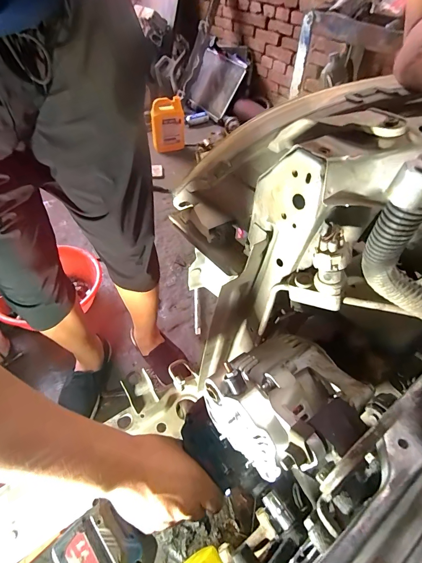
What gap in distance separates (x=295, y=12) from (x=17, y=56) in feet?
6.514

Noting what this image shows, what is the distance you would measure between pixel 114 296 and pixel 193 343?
36.9 centimetres

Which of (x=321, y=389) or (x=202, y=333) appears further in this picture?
(x=202, y=333)

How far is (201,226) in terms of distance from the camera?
394mm

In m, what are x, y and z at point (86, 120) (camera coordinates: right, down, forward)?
(-0.188, -0.243, 0.485)

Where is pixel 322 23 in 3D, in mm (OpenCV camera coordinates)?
(361, -833, 1036)

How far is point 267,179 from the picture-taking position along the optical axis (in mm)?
303

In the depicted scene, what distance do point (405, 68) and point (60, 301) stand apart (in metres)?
0.698

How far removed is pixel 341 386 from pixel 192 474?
20.5cm

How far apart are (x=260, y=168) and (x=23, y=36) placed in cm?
33.7

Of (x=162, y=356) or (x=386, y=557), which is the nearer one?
(x=386, y=557)

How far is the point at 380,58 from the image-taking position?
148.4 cm

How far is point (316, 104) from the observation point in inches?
13.12

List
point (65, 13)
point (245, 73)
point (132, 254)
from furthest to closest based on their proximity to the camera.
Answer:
point (245, 73), point (132, 254), point (65, 13)

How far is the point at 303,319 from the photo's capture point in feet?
1.452

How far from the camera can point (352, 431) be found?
0.257m

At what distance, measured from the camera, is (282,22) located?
6.263 ft

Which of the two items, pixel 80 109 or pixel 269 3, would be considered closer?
pixel 80 109

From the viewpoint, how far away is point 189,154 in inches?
81.15

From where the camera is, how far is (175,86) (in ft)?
8.222

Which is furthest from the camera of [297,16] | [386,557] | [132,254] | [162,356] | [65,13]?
[297,16]

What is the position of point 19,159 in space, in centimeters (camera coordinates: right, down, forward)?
(-30.2, -19.3, 50.5)

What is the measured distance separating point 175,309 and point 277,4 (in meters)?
1.950
